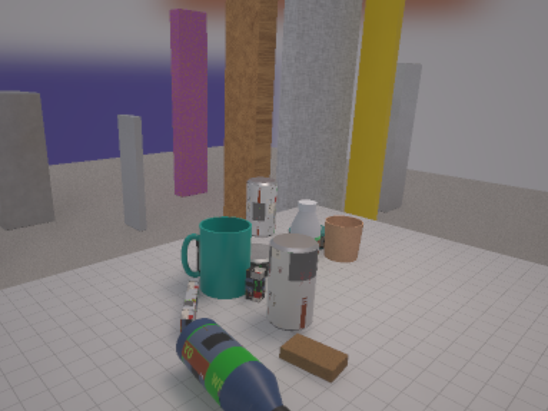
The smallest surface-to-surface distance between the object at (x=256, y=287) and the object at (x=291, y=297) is 29 millimetres.
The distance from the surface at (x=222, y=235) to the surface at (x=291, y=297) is 139 millimetres.
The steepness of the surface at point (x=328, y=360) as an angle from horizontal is 1°.
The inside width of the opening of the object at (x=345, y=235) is 67 millimetres.
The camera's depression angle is 16°.
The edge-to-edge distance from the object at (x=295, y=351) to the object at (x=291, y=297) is 25 millimetres.
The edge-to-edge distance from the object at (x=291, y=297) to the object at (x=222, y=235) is 61 millimetres.
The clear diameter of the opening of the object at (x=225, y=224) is 77 millimetres.
